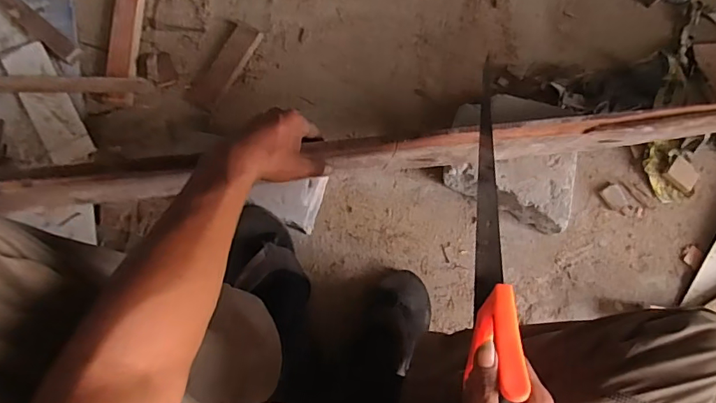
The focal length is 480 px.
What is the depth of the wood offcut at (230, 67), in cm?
74.4
